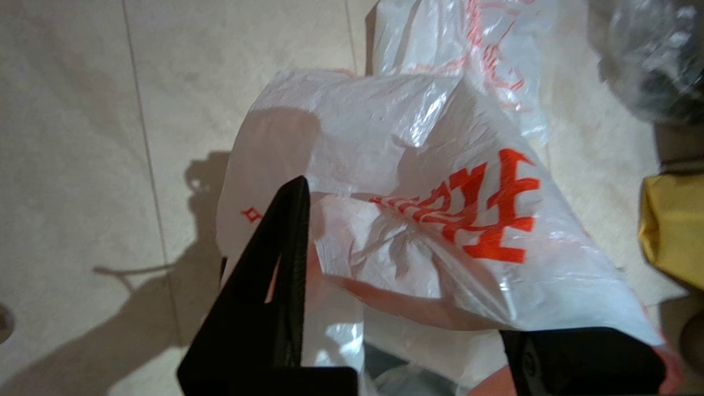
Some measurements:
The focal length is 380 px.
Question: Could you tell me how far apart the point at (169,181) and the point at (69,153) really are? Report lengths in centimeters.
Answer: 13.0

Question: Quick check: how far is the point at (34,285) from the point at (558,47)? Report lengths in centimeters.
Answer: 85.1

Question: What's the camera depth reading for the point at (169,181)? Report lengths in centimeters.
Answer: 52.7

Question: depth check: the point at (101,118) beyond the point at (627,263)?
Answer: no

Question: Between the point at (226,14) and the point at (101,118), what's the distance? Report lengths in centimeters.
Answer: 22.5

